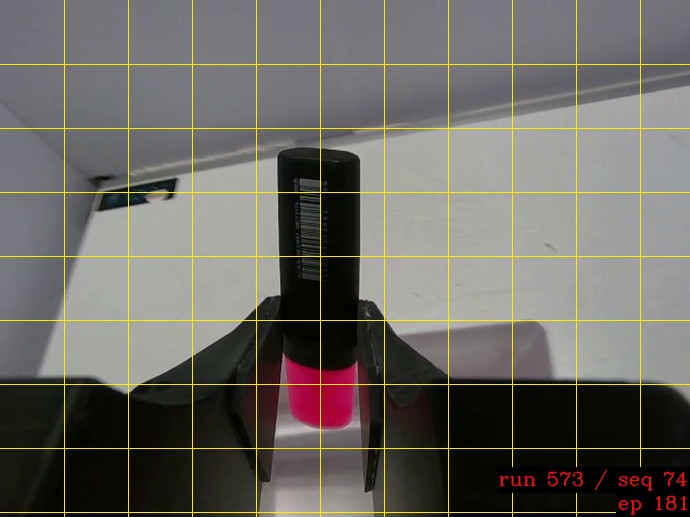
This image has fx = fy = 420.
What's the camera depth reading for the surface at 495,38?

16.7 inches

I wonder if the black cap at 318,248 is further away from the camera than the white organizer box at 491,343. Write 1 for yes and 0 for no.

0

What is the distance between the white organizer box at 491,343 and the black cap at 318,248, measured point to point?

5.6 inches

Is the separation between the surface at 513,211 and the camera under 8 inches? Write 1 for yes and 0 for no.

0

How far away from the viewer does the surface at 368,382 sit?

3.2 inches

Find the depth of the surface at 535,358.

8.6 inches

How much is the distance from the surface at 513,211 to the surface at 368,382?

14.4 inches

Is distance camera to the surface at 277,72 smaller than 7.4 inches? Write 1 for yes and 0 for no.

0

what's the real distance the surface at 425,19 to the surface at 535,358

13.5 inches

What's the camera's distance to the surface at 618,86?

18.4 inches

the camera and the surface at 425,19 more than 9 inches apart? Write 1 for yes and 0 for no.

1

